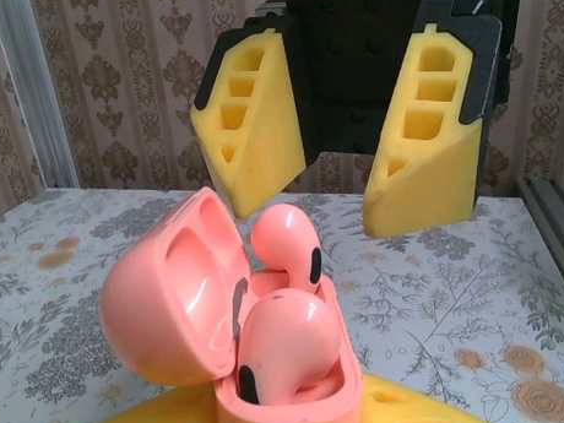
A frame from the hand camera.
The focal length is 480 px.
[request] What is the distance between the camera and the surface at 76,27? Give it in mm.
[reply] 719 millimeters
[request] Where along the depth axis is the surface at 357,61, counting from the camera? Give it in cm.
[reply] 18.4 centimeters
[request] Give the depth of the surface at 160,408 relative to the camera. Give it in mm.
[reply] 73 millimeters
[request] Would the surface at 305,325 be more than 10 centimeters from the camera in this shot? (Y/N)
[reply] N
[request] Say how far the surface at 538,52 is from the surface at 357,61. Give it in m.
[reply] 0.511 meters
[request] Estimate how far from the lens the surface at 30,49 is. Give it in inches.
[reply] 29.0 inches
